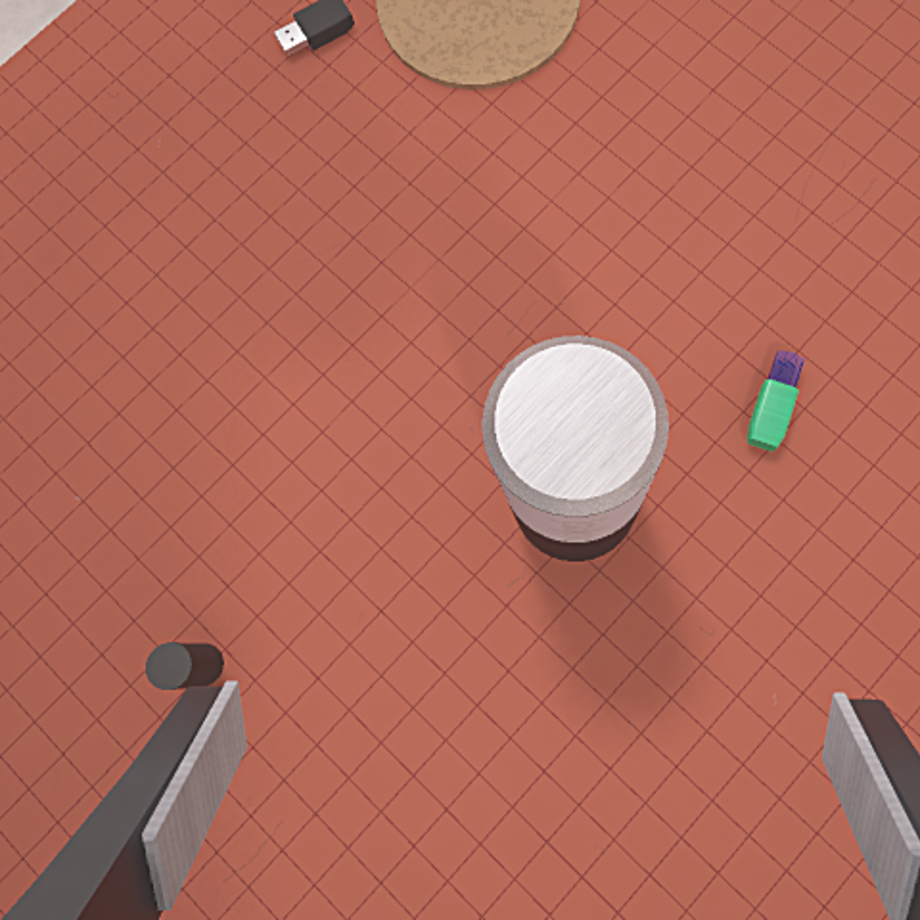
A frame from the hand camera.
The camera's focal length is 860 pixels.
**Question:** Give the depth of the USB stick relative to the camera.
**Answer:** around 16.4 inches

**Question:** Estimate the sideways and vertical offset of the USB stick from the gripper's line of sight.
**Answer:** left 4.4 inches, then up 4.4 inches

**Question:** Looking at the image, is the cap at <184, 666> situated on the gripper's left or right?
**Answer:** left

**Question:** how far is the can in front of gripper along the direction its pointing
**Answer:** around 5.1 inches

